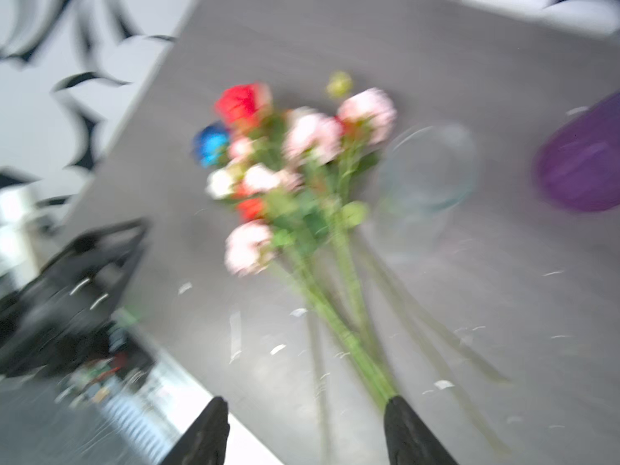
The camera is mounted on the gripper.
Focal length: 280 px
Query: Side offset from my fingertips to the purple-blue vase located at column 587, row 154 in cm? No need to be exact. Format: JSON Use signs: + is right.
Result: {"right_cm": 29}
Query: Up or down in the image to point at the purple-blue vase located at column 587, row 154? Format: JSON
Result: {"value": "up"}
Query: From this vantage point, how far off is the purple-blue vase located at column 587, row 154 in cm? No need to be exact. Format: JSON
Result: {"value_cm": 29}
